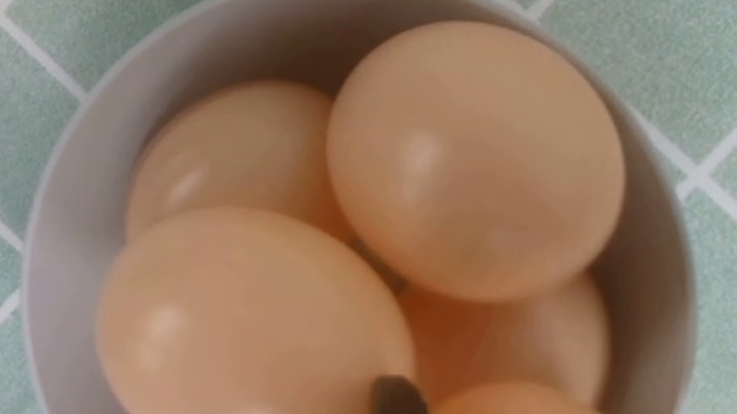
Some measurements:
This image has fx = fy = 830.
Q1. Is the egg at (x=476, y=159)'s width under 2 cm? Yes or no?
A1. No.

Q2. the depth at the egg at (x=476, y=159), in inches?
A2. Depth: 4.9 in.

